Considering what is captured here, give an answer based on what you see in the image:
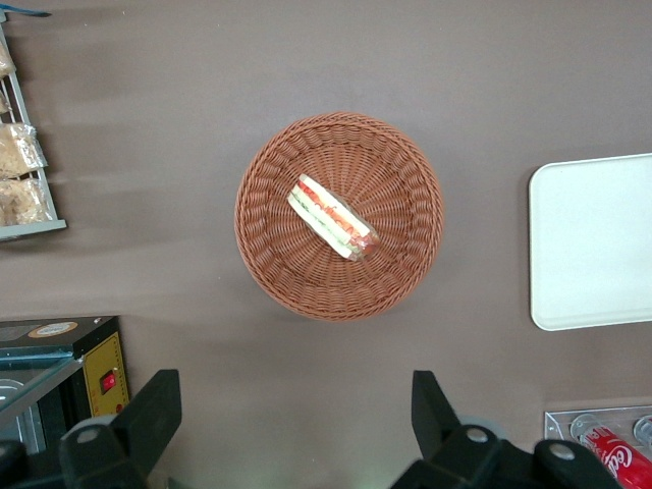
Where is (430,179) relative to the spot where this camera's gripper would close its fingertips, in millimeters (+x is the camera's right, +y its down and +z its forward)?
(152, -149, 380)

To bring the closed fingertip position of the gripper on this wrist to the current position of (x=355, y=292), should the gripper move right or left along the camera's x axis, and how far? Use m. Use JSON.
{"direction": "right", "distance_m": 0.052}

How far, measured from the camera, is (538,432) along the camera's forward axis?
2.214 feet

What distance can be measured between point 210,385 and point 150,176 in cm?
35.1

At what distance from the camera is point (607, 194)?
604 mm

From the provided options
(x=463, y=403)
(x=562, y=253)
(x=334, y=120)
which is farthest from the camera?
(x=463, y=403)

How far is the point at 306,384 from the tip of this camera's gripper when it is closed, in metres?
0.524

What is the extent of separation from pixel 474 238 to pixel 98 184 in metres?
0.586

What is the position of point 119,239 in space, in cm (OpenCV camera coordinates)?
(-32.7, -1.6, 61.5)

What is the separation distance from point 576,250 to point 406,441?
0.421 meters

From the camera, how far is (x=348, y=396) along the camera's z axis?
0.662m

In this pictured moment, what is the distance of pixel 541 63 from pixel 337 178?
1.121 feet

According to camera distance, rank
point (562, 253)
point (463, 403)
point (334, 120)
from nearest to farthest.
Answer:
point (334, 120)
point (562, 253)
point (463, 403)

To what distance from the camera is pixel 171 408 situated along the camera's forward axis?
141 mm

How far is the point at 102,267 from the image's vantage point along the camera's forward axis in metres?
0.623

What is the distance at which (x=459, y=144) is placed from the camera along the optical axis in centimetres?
59.2

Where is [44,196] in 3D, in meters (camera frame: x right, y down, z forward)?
(-0.423, -0.080, 0.584)

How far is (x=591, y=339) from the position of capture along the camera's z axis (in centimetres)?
64.6

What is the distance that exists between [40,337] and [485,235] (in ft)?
2.194

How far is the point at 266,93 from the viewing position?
578 mm

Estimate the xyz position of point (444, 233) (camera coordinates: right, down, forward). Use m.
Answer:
(0.181, -0.025, 0.616)

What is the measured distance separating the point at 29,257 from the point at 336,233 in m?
0.500

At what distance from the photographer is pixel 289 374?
655 millimetres

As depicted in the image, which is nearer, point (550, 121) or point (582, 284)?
point (550, 121)

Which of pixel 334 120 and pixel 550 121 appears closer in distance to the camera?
pixel 334 120

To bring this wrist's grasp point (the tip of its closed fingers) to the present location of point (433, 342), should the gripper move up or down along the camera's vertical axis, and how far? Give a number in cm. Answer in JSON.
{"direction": "down", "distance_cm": 10.0}
